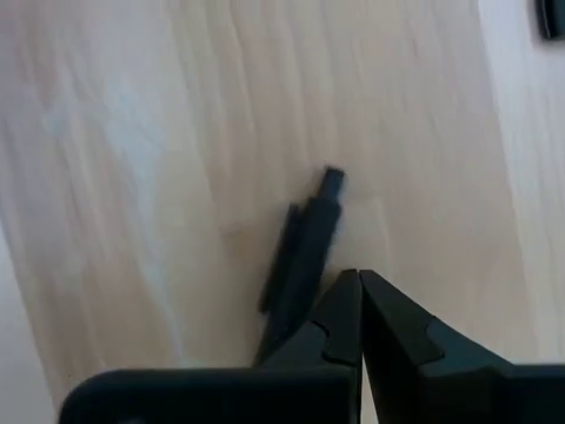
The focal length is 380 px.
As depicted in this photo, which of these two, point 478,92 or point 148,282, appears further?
point 478,92

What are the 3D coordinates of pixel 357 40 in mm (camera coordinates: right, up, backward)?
(20, 45, -98)

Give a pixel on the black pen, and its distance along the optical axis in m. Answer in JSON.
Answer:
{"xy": [297, 254], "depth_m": 0.089}

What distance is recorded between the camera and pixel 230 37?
9.2cm

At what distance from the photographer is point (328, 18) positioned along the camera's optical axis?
0.096m

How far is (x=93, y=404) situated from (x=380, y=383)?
0.059 meters

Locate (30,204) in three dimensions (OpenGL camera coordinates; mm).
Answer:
(-49, 1, -79)

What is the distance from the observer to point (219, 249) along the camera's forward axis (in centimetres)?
8.7

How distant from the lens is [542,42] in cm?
10.9

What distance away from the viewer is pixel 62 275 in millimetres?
80

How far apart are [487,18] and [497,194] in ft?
0.169

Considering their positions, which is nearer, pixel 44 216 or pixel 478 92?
pixel 44 216

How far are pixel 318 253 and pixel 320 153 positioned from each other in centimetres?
2.4

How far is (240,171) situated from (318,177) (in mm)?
18

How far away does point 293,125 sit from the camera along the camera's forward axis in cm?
9.4

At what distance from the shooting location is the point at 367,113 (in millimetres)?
99

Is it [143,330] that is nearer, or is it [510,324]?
[143,330]

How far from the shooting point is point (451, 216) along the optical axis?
0.341 feet
